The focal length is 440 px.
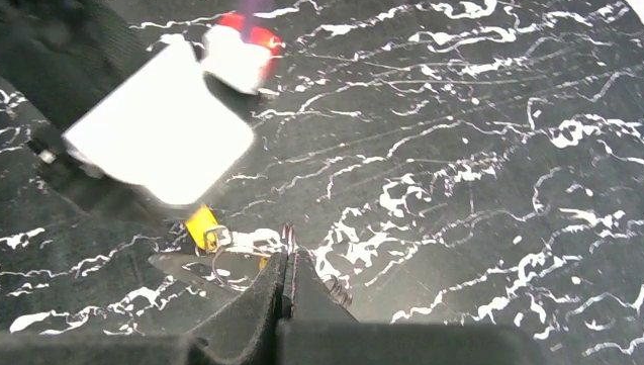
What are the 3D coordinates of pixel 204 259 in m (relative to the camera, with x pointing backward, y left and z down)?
(-0.338, 0.092, 0.060)

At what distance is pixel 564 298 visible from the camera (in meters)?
0.368

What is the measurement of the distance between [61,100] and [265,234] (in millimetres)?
195

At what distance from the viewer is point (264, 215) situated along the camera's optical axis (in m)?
0.360

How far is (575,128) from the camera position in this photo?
44.5cm

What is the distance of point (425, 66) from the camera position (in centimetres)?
45.0

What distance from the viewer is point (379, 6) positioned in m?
0.475

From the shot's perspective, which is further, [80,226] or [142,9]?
[142,9]

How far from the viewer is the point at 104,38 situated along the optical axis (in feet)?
0.629

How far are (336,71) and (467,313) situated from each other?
25.1 cm

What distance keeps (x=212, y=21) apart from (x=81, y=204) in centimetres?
29.6

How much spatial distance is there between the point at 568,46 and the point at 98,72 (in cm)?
48.6

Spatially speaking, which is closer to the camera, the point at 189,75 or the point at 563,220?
the point at 189,75

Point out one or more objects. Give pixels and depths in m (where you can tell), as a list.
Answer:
- yellow key (204, 226): 0.346 m
- keyring (218, 266)

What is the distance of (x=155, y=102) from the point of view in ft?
0.487

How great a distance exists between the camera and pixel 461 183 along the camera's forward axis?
1.312ft

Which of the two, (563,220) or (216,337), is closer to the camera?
(216,337)

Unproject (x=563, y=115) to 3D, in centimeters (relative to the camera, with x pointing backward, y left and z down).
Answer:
(-45.0, -24.3, -6.7)
